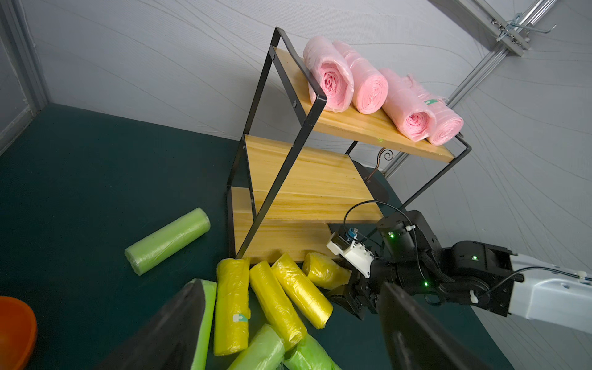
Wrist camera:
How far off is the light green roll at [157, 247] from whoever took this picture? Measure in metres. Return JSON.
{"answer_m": 0.356}
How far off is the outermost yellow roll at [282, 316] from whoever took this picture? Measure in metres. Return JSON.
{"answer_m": 0.353}
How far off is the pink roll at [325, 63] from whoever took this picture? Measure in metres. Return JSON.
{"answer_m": 0.218}
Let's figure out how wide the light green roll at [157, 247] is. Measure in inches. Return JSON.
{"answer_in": 1.9}
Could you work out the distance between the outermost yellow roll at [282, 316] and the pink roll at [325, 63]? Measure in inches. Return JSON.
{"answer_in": 14.3}
